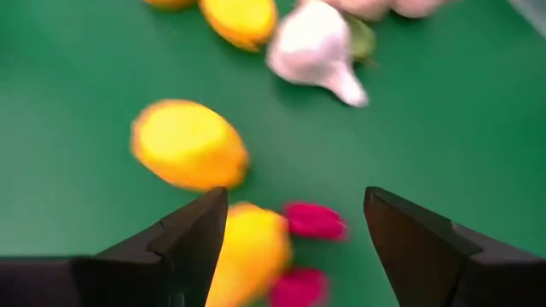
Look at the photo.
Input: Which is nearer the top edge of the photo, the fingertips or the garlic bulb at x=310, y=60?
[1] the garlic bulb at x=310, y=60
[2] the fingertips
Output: 1
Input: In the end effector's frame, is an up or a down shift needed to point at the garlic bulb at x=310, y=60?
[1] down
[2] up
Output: 2
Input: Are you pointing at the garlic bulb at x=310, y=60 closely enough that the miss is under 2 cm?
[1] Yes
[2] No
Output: 2
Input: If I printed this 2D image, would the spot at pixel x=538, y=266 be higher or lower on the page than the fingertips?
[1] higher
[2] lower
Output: 2
